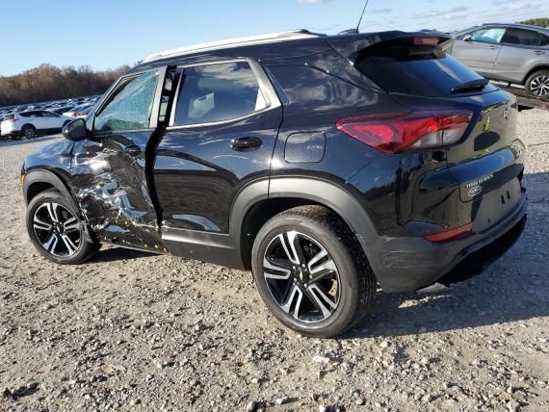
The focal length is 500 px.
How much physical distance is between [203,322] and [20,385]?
1.17 meters

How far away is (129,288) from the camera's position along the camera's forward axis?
4.25 m

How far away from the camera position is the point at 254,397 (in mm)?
2670

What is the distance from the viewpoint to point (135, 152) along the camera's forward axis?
12.5ft

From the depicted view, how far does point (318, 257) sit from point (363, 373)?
71 centimetres

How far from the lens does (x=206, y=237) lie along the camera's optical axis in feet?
11.7

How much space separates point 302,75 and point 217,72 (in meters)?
0.72

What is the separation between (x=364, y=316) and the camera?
3104mm

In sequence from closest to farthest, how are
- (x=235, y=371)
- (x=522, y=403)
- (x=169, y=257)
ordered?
1. (x=522, y=403)
2. (x=235, y=371)
3. (x=169, y=257)

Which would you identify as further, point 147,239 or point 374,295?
point 147,239

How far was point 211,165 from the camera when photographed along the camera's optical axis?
3338 mm

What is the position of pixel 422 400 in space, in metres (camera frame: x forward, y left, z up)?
(2.49, -0.74, -0.98)

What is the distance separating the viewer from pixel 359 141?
273 centimetres

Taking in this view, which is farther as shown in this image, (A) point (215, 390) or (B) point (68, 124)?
(B) point (68, 124)

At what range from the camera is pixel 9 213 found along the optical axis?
7678mm

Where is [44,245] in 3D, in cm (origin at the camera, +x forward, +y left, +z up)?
(493, 226, -39)

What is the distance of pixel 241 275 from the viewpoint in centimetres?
426

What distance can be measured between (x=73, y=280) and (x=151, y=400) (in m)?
2.19

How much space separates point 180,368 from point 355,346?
1.07m

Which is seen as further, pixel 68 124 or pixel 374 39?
pixel 68 124

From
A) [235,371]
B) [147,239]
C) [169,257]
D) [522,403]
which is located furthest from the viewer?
[169,257]

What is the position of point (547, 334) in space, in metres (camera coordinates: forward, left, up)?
(2.94, -1.62, -0.76)

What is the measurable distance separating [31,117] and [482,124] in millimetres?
27879
